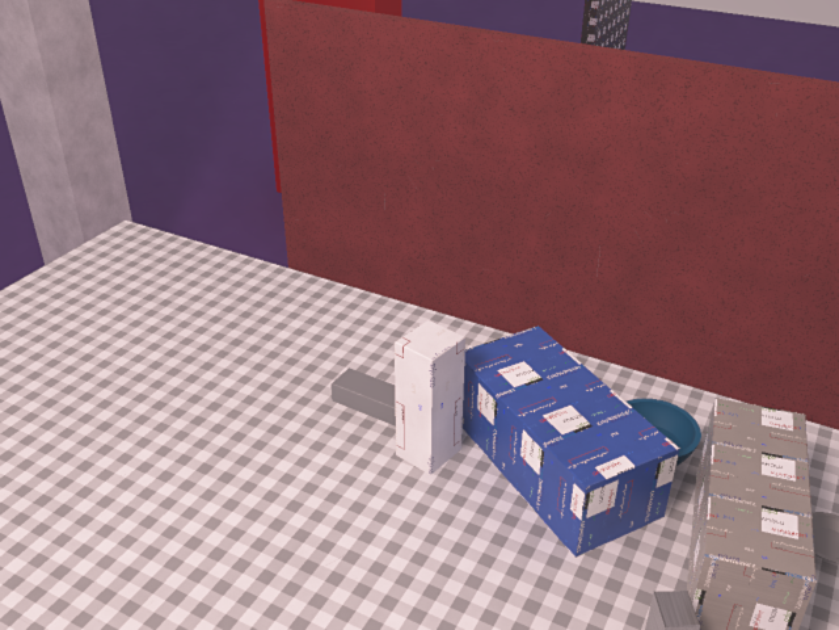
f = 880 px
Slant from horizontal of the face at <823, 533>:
2 degrees
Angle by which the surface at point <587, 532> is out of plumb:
0 degrees
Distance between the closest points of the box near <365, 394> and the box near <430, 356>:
14mm
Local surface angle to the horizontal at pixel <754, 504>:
0 degrees
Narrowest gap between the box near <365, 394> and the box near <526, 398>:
28mm
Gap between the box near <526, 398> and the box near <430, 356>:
15mm
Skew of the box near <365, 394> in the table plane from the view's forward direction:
59 degrees
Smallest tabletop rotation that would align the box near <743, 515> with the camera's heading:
18 degrees
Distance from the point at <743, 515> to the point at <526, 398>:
190mm
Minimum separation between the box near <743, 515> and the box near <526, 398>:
22mm
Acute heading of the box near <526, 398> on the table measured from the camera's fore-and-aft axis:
28 degrees
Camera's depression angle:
34 degrees
